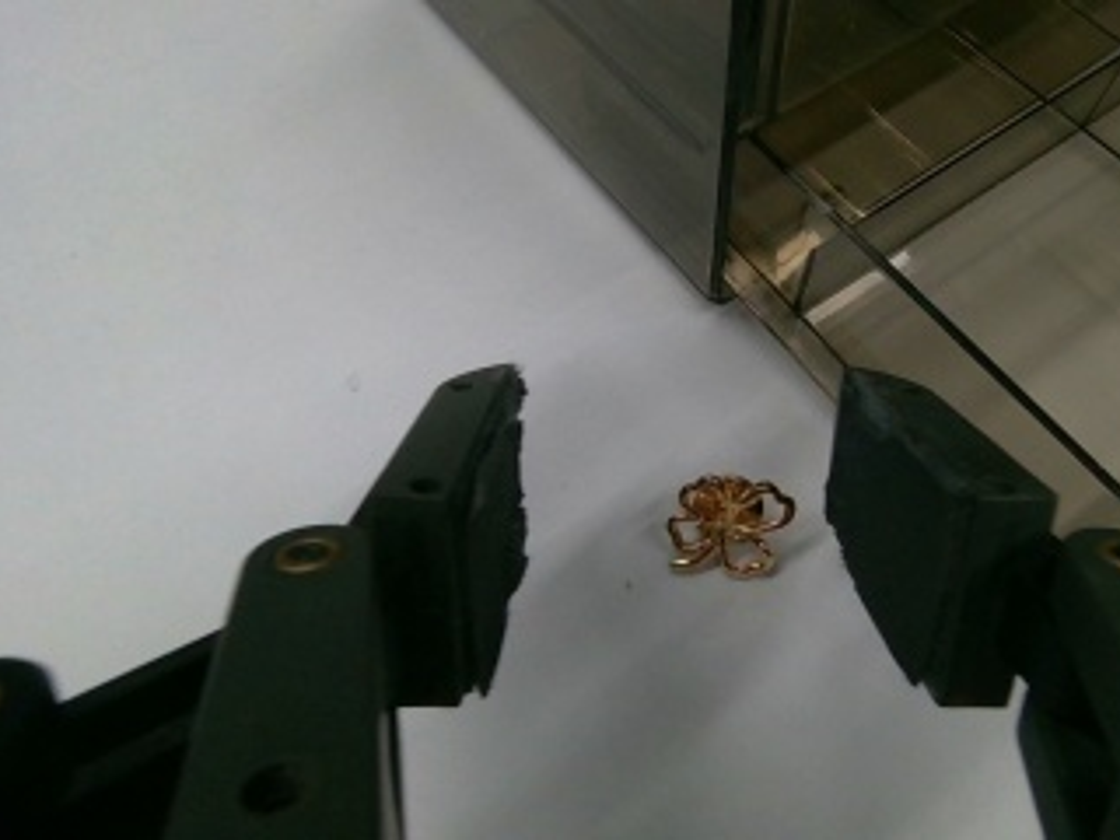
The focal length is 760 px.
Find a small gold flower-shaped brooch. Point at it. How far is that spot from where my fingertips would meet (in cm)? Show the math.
Where the fingertips would meet: pixel (695, 463), depth ≈ 11.2 cm
Small gold flower-shaped brooch: pixel (729, 523), depth ≈ 11.5 cm
Forward = object depth − fingertip depth = 11.5 − 11.2 = 0.3 cm
Right of the fingertips ≈ 0.5 cm
Down from the fingertips ≈ 0.9 cm
Total distance = √(forward² + right² + down²) = √(0.3² + 0.5² + 0.9²) = 1.1 cm
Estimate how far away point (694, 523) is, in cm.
12.1
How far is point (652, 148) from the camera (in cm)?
12.0
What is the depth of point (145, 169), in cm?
16.4
